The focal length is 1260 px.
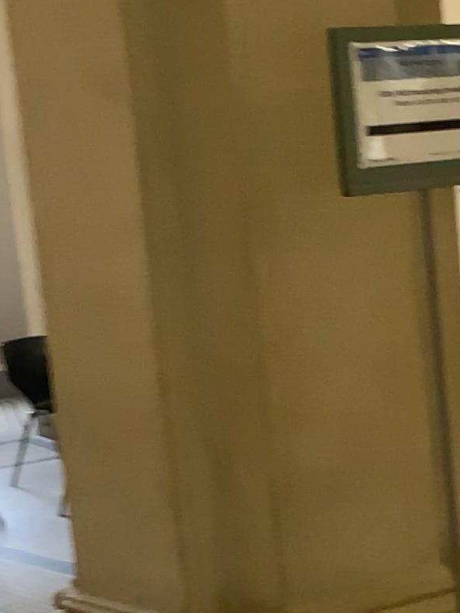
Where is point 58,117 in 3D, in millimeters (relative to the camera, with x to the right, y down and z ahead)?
(-490, -542, 3601)

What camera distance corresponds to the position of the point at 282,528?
3563mm

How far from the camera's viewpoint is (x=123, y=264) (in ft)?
11.3

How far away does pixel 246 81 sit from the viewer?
3.46 m

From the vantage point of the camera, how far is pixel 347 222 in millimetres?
3641

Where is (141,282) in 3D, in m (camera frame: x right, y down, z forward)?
(-0.24, -0.07, 3.45)

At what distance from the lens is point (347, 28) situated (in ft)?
11.8

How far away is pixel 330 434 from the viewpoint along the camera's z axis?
3611 mm

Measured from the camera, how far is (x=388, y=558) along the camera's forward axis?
371cm

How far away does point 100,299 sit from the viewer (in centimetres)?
355

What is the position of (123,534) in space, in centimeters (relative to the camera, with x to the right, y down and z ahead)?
(-31, 67, 364)

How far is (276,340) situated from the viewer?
354cm
